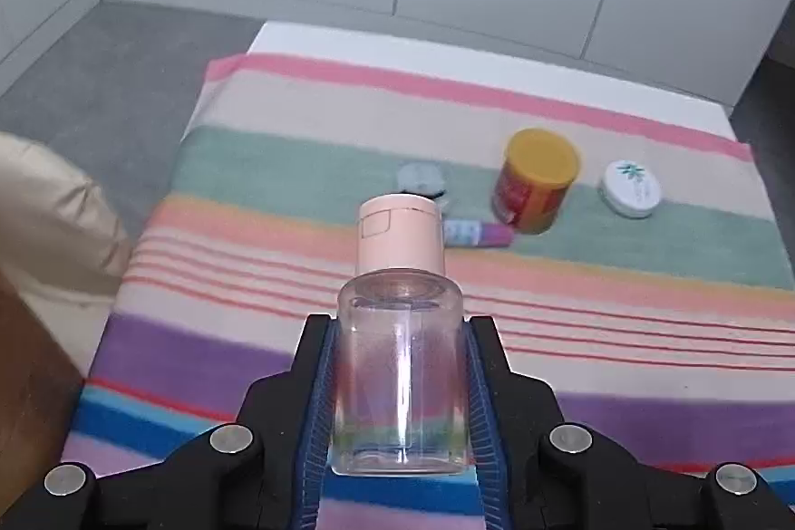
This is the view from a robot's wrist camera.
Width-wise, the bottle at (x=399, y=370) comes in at 0.026 metres.
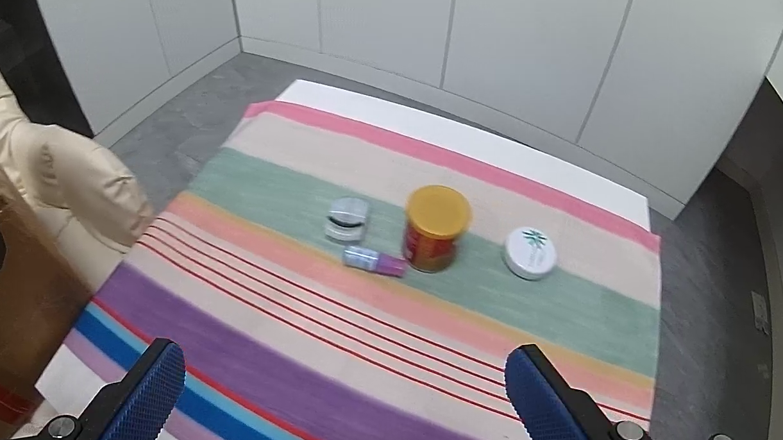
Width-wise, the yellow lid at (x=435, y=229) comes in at 0.057 metres.
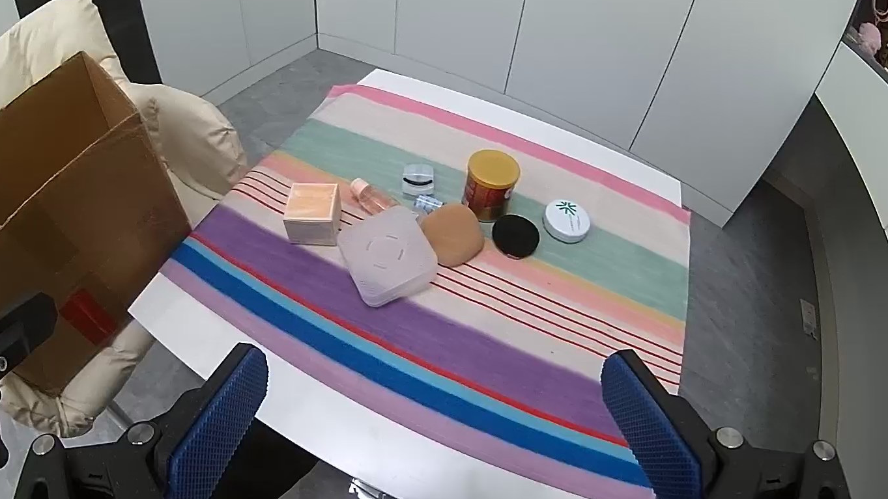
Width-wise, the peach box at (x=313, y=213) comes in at 0.058 metres.
